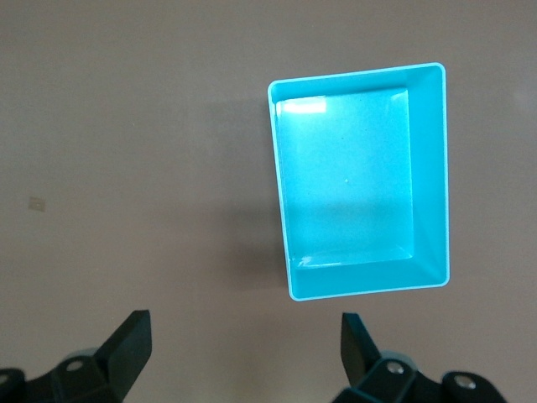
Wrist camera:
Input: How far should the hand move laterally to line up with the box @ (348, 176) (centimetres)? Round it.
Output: right by 15
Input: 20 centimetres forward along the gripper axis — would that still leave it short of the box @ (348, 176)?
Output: yep
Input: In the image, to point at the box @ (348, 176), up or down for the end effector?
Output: up
